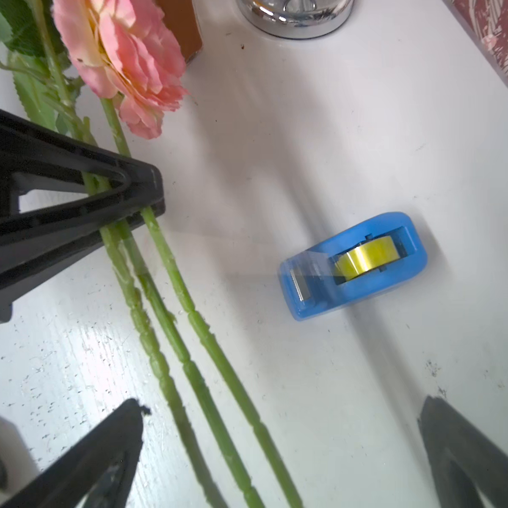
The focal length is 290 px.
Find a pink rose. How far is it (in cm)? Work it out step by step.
Pixel: (127, 59)
Endpoints: (83, 79), (173, 35)
Size in pixels = sqrt((173 - 83)^2 + (79 - 35)^2) = 100 px
Real size: about 4.5 cm
Distance from the camera = focal length * real size / size in pixels = 290 * 4.5 / 100 = 13.1 cm
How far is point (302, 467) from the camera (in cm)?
23.2
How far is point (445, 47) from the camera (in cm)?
34.2
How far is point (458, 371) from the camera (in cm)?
25.4
